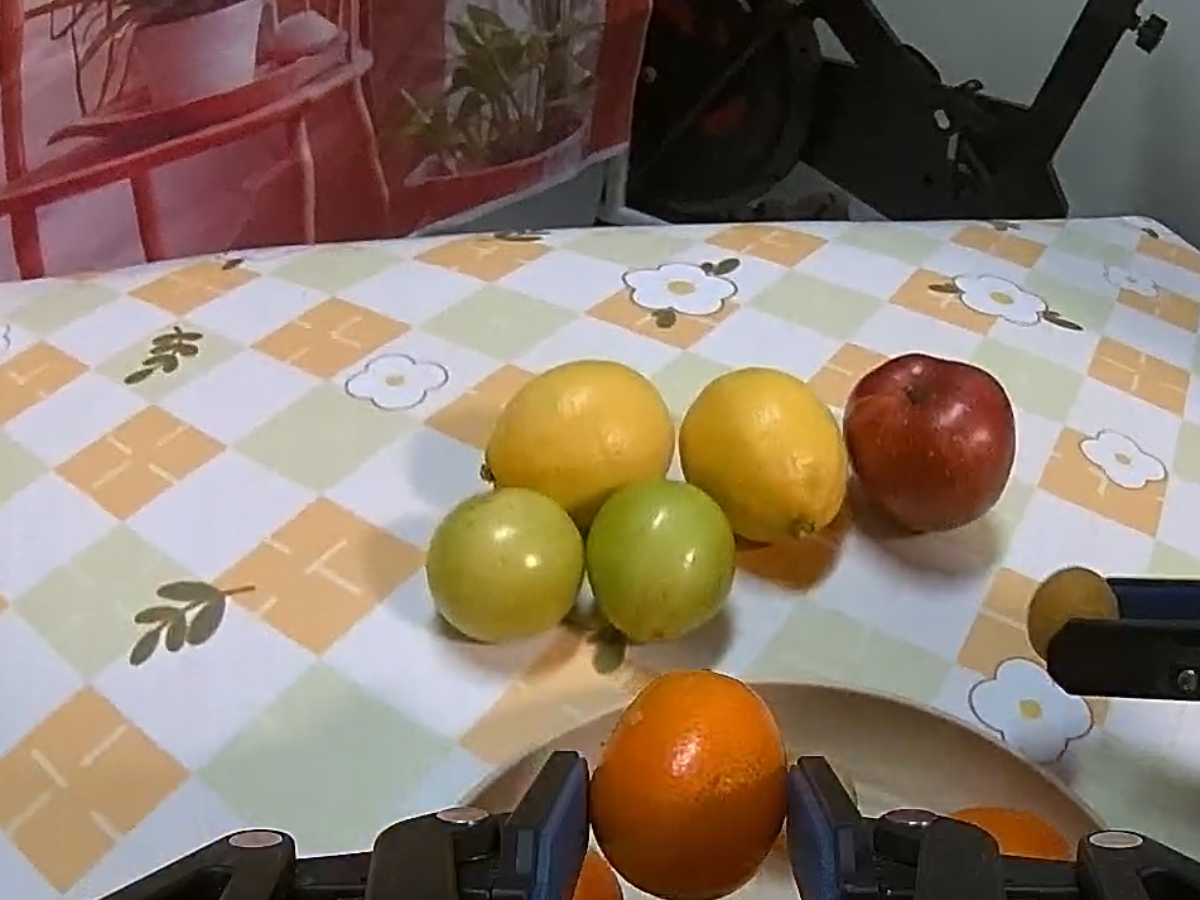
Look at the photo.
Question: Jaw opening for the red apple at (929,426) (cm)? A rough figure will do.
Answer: 6

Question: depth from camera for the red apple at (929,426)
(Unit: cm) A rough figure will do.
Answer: 31

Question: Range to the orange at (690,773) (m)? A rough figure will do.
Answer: 0.15

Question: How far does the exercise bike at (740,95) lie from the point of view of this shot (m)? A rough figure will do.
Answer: 1.30

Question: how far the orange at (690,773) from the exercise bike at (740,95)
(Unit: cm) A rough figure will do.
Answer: 136

